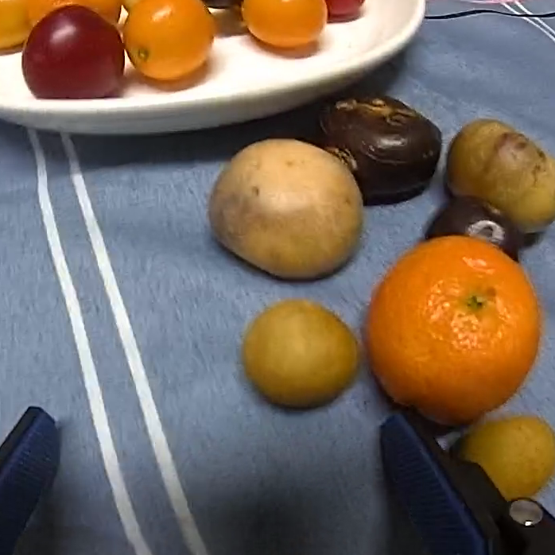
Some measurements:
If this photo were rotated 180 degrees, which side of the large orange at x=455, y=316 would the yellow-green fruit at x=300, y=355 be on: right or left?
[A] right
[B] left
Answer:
A
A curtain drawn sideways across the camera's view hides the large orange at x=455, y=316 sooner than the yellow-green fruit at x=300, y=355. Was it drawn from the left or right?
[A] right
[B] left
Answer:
A
